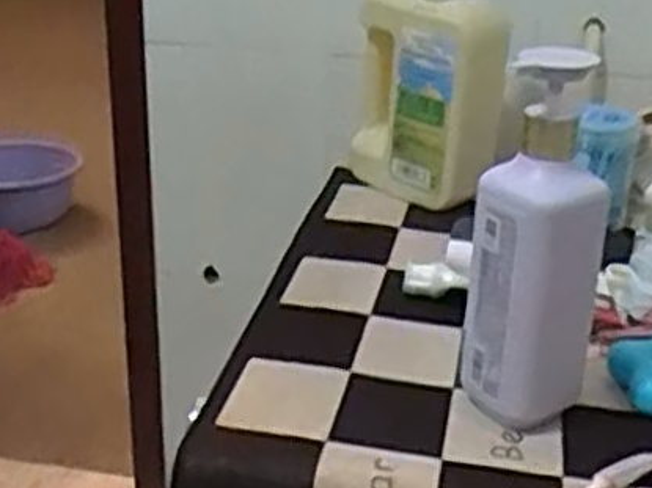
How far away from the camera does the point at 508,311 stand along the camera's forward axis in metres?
0.701

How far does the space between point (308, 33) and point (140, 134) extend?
0.826 ft

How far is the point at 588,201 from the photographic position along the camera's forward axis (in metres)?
0.679

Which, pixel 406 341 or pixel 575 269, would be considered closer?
pixel 575 269

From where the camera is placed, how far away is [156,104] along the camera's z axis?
1311 mm

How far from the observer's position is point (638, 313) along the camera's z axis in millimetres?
879

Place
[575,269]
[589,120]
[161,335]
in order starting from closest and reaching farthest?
[575,269] → [589,120] → [161,335]

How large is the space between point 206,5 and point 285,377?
1.940 ft

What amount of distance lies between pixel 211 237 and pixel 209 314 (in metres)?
0.124

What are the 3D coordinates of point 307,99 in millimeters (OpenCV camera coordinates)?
(-24, -183, 1324)

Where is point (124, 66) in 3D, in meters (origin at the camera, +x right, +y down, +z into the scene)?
(-0.251, -0.221, 1.297)

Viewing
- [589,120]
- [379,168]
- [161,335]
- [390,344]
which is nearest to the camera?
[390,344]

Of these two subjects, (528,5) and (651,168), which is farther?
(528,5)

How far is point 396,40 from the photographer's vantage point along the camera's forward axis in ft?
3.406

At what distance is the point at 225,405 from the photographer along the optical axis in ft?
2.491

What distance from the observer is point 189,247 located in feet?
4.583

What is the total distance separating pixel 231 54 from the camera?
4.132 ft

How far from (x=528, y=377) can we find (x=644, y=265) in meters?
0.229

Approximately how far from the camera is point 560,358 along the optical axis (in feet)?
2.371

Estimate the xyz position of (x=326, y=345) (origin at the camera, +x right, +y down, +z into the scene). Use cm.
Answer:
(0.0, 8.2, 84.4)

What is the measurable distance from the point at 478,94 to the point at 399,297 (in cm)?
22.7

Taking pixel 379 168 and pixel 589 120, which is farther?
pixel 379 168

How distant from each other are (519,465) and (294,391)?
0.165 metres
